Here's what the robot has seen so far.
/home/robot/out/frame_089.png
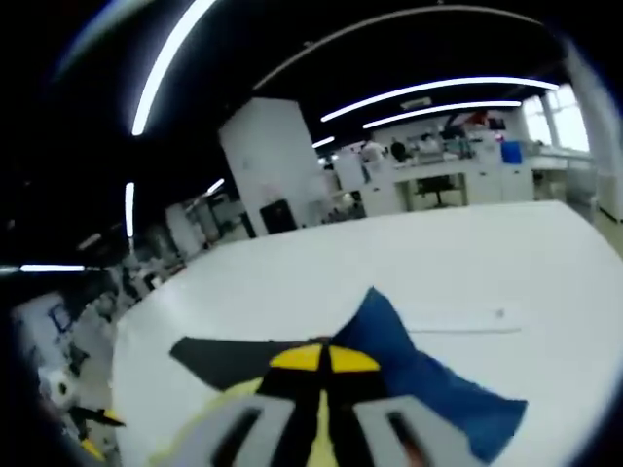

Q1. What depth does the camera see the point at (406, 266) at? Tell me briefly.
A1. 46.3 cm.

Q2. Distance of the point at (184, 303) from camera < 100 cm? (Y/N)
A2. Y.

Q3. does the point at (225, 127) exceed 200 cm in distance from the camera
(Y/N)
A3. Y.

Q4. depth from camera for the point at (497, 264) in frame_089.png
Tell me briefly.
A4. I'd estimate 31.9 cm.

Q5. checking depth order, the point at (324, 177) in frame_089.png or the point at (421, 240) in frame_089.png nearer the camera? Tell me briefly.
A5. Pretty sure it's the point at (421, 240) in frame_089.png.

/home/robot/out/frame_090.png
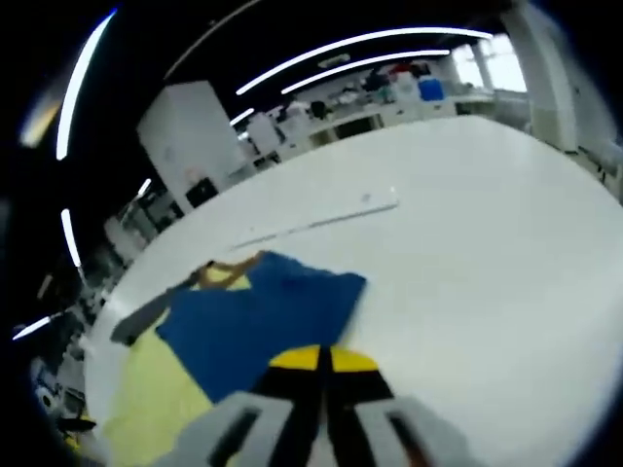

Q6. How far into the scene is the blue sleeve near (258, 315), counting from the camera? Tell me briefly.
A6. About 17.6 cm.

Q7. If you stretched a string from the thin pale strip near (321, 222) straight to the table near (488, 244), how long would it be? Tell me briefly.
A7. That's roughly 20.4 cm.

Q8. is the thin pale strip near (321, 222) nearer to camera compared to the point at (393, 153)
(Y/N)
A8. Y.

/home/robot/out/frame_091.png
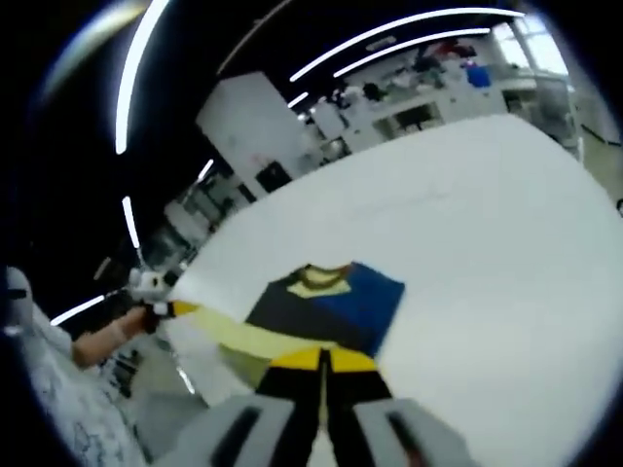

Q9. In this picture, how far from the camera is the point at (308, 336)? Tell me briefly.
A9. About 31.5 cm.

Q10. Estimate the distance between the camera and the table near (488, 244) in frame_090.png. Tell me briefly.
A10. Roughly 13.5 cm.

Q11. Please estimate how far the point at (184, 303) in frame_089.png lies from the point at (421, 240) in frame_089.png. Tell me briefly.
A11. The distance is about 93.0 cm.

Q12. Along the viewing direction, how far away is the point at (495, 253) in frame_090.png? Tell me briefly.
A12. Roughly 12.5 cm from the viewpoint.

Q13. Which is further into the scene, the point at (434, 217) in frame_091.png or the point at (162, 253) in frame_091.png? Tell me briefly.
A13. The point at (162, 253) in frame_091.png.

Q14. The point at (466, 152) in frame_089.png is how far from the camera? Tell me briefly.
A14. Roughly 372.0 cm.

